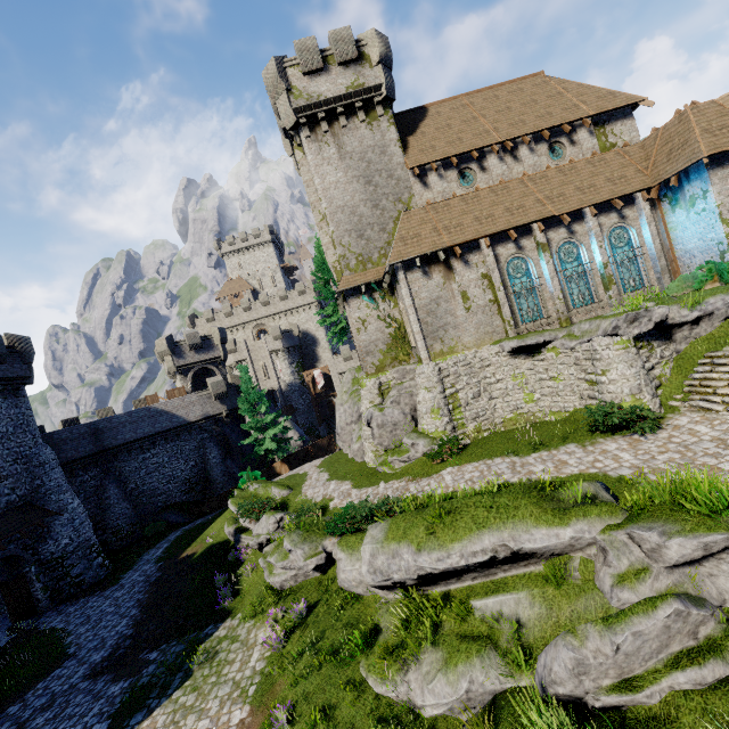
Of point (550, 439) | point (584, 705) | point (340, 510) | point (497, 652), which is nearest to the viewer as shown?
point (584, 705)

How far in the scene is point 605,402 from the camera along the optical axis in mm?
14867

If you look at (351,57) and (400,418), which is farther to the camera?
(351,57)

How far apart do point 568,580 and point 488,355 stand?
12739 mm

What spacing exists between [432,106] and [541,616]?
97.4ft

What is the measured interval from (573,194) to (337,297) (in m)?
14.5

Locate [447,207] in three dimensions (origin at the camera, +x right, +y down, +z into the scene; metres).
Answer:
(4.79, -9.08, 21.14)

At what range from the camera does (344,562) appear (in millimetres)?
13023

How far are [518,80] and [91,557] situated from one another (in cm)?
4449

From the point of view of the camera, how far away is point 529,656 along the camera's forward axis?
25.2 feet

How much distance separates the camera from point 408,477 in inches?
677

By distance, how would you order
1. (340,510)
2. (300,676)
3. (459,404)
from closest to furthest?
(300,676) → (340,510) → (459,404)

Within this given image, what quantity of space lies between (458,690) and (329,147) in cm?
2581

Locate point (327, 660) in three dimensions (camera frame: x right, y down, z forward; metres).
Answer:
(-1.06, 8.49, 10.47)

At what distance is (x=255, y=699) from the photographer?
10.5m

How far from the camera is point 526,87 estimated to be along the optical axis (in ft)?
83.2

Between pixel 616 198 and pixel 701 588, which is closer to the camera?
pixel 701 588

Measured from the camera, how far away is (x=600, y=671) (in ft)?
19.2

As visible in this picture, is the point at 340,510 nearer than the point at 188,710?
No

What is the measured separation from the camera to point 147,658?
13914 millimetres

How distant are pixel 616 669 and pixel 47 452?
31794 millimetres

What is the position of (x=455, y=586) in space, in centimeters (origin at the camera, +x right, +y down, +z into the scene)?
(253, 618, 1017)

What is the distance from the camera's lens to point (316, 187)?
23.0 metres
